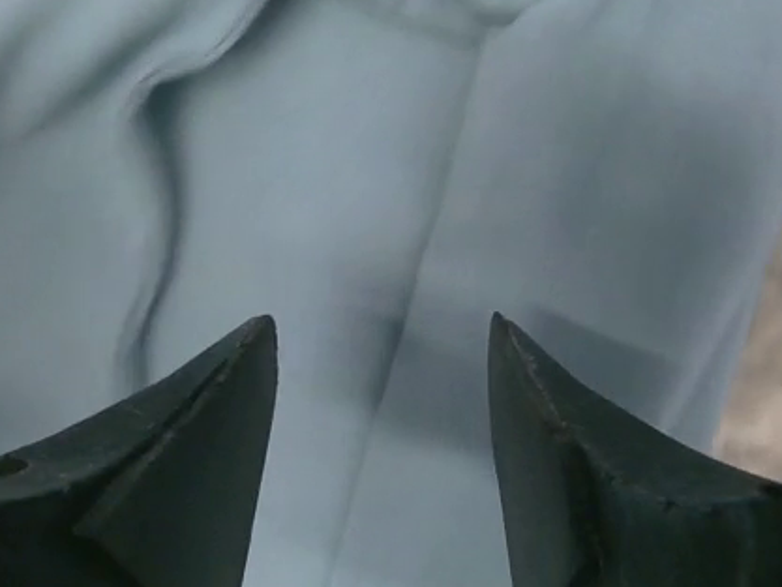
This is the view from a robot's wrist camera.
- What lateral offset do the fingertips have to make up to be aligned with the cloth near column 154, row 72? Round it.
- Left by 2 inches
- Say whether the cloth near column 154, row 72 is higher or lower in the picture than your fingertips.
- Higher
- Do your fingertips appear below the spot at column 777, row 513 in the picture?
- No
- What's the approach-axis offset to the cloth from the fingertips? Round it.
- 2 inches
